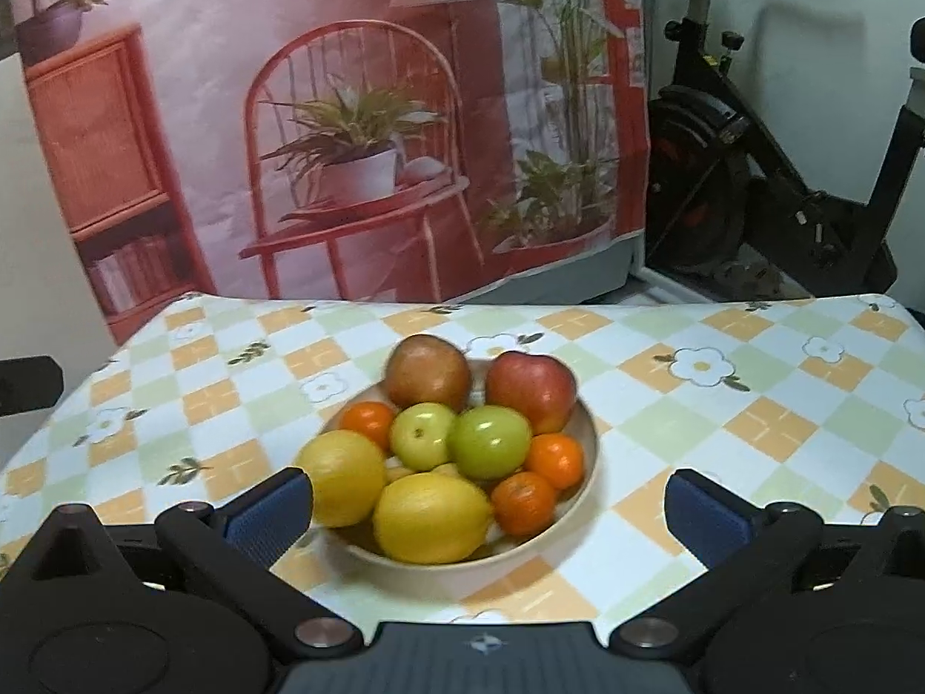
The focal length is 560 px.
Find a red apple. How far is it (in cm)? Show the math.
Pixel: (536, 385)
Edges: (492, 362), (571, 411)
Apparent size = √((571 - 492)² + (411 - 362)²) = 93 px
Physical size ≈ 6.2 cm
Distance = focal length · physical size / apparent size = 560 · 6.2 / 93 = 37.3 cm
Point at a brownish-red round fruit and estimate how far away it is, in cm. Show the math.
Pixel: (425, 368)
Edges: (385, 369), (470, 375)
Apparent size = √((470 - 385)² + (375 - 369)²) = 85 px
Physical size ≈ 6.1 cm
Distance = focal length · physical size / apparent size = 560 · 6.1 / 85 = 40.2 cm
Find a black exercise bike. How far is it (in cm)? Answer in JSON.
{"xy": [725, 187], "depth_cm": 120.3}
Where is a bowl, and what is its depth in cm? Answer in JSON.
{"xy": [355, 539], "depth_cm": 30.3}
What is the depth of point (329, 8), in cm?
78.1
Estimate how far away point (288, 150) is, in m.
0.860
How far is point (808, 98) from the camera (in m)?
1.150
